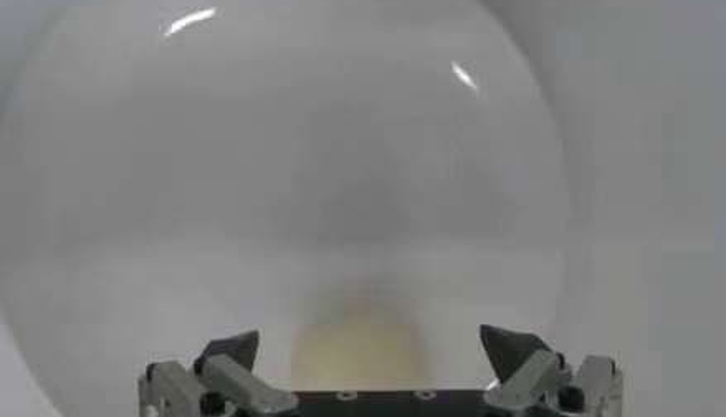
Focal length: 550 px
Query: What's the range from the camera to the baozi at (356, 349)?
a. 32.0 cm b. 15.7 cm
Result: a
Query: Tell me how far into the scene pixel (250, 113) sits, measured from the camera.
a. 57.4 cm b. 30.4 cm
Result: b
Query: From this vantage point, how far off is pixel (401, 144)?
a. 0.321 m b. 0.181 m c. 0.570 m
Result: a
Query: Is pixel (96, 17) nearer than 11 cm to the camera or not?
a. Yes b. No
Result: b
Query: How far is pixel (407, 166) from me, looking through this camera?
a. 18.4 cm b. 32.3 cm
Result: b
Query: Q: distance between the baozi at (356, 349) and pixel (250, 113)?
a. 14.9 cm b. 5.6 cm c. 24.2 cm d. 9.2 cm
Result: a
